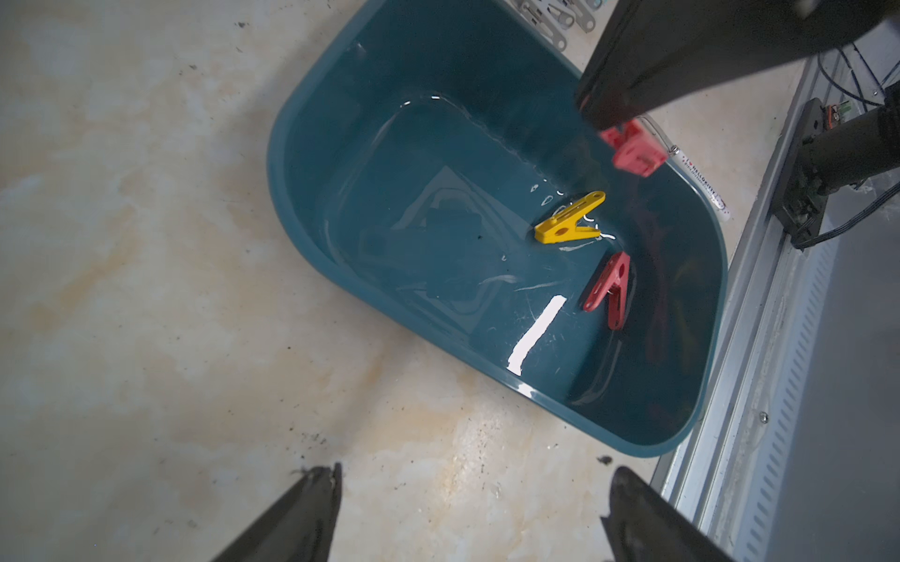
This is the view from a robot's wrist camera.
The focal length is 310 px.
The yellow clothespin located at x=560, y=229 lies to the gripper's right.
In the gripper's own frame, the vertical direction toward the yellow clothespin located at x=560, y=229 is up.
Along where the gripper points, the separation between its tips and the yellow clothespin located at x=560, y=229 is 151 millimetres.
